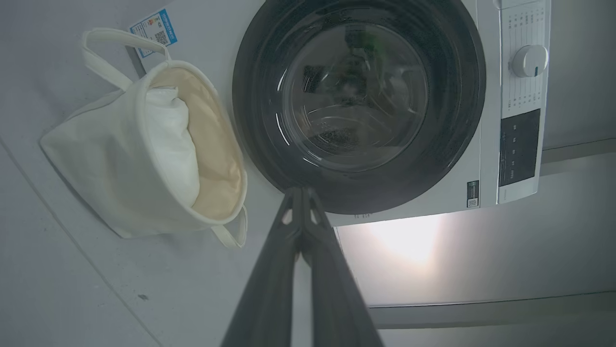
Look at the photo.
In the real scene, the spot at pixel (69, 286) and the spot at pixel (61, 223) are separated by 105 mm, point to point.
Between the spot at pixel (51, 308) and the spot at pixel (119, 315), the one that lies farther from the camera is the spot at pixel (119, 315).
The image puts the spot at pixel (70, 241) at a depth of 389 mm.
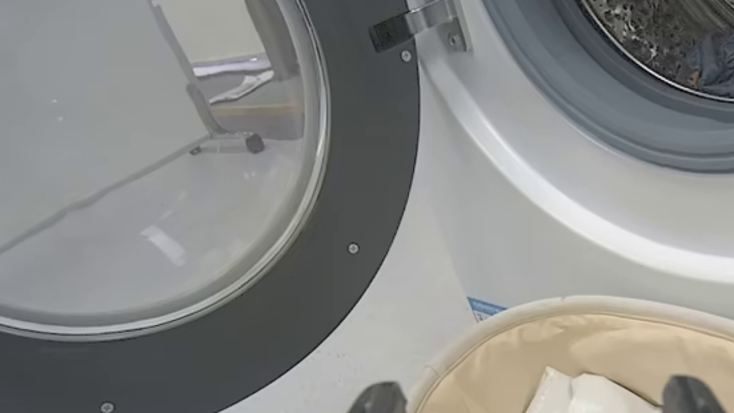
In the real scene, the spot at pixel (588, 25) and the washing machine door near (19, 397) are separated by 472 mm, point to point.
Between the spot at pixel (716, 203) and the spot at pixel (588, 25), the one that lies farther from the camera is the spot at pixel (588, 25).
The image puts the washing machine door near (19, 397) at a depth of 467 mm.
